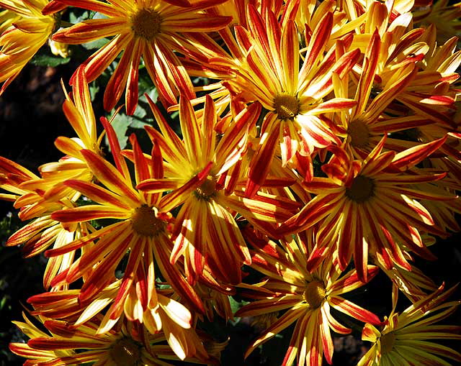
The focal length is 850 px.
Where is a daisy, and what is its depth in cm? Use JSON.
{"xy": [370, 206], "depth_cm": 34.8}
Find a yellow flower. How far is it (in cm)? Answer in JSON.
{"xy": [211, 195], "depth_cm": 33.9}
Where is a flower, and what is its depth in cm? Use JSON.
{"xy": [287, 88], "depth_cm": 34.2}
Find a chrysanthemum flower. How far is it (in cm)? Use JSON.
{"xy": [126, 229], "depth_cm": 33.7}
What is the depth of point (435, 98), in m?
0.340
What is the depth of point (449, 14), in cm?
46.0
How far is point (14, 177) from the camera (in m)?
0.345
